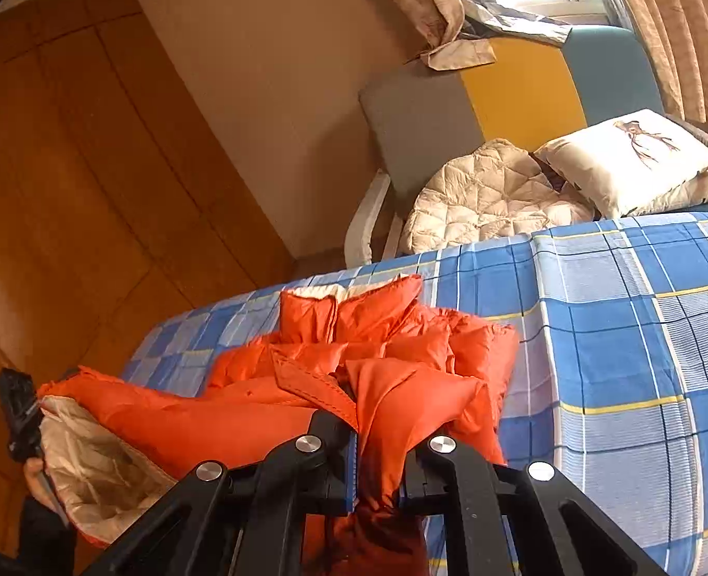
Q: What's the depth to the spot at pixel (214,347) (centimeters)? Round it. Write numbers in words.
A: Seventy-one centimetres.
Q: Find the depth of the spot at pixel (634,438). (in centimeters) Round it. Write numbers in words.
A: Nineteen centimetres.
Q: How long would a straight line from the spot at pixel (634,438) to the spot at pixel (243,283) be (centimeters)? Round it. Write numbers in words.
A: One hundred sixty-eight centimetres.
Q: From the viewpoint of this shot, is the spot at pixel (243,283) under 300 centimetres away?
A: Yep.
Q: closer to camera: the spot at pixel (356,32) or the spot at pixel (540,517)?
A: The spot at pixel (540,517).
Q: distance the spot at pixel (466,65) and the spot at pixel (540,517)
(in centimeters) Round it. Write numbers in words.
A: One hundred thirteen centimetres.
